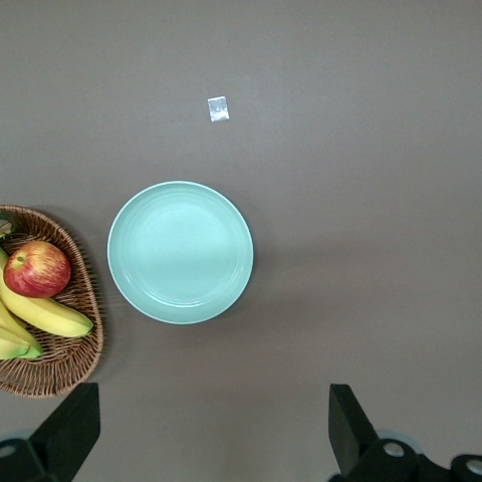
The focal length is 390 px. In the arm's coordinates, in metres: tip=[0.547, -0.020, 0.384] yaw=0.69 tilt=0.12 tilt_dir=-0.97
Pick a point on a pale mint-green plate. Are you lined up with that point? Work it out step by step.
Pale mint-green plate: pixel (180, 241)
Spot straight below the gripper: (235, 233)
Offset right in the picture ≈ -0.077 m
Offset up in the picture ≈ -0.010 m
Picture right, in the arm's axes = (cos(yaw), sin(yaw)) = (cos(0.69), sin(0.69)) = (0.771, 0.637)
Picture up, in the arm's axes = (-sin(yaw), cos(yaw)) = (-0.637, 0.771)
Move = offset right · picture right + offset up · picture up = -0.077 · (0.771, 0.637) + (-0.010) · (-0.637, 0.771) = (-0.053, -0.057) m
Target = tip + move = (0.547, -0.020) + (-0.053, -0.057) = (0.494, -0.077) m
Length of the move = √((-0.053)² + (-0.057)²) = 0.078 m
Lined up (within 0.02 m)? 0.078 ≥ 0.02, so no
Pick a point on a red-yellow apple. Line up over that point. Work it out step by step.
Red-yellow apple: pixel (37, 271)
Spot straight below the gripper: (235, 233)
Offset right in the picture ≈ -0.244 m
Offset up in the picture ≈ -0.031 m
Picture right, in the arm's axes = (cos(yaw), sin(yaw)) = (cos(0.69), sin(0.69)) = (0.771, 0.637)
Picture up, in the arm's axes = (-sin(yaw), cos(yaw)) = (-0.637, 0.771)
Move = offset right · picture right + offset up · picture up = -0.244 · (0.771, 0.637) + (-0.031) · (-0.637, 0.771) = (-0.168, -0.179) m
Target = tip + move = (0.547, -0.020) + (-0.168, -0.179) = (0.379, -0.199) m
Length of the move = √((-0.168)² + (-0.179)²) = 0.245 m
Already lined up (within 0.02 m)? 0.245 ≥ 0.02, so no
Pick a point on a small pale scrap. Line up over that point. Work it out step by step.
Small pale scrap: pixel (218, 105)
Spot straight below the gripper: (235, 233)
Offset right in the picture ≈ -0.020 m
Offset up in the picture ≈ 0.169 m
Picture right, in the arm's axes = (cos(yaw), sin(yaw)) = (cos(0.69), sin(0.69)) = (0.771, 0.637)
Picture up, in the arm's axes = (-sin(yaw), cos(yaw)) = (-0.637, 0.771)
Move = offset right · picture right + offset up · picture up = -0.020 · (0.771, 0.637) + 0.169 · (-0.637, 0.771) = (-0.123, 0.118) m
Target = tip + move = (0.547, -0.020) + (-0.123, 0.118) = (0.424, 0.098) m
Length of the move = √((-0.123)² + 0.118²) = 0.170 m
Already lined up (within 0.02 m)? 0.170 ≥ 0.02, so no
